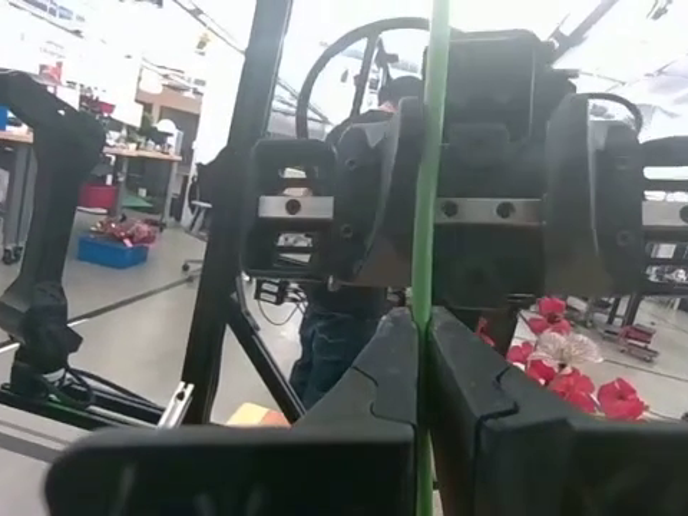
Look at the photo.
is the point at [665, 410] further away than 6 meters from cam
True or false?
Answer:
False
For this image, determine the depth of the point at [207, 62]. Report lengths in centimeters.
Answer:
I'd estimate 494.5 centimeters.
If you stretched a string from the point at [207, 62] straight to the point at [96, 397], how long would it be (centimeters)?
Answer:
493.1 centimeters or so.
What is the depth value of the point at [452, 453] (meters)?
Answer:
It's about 0.076 meters away.
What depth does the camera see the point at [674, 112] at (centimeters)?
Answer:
Roughly 422.3 centimeters from the viewpoint.
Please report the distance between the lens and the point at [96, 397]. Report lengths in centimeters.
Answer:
69.1 centimeters from the camera.
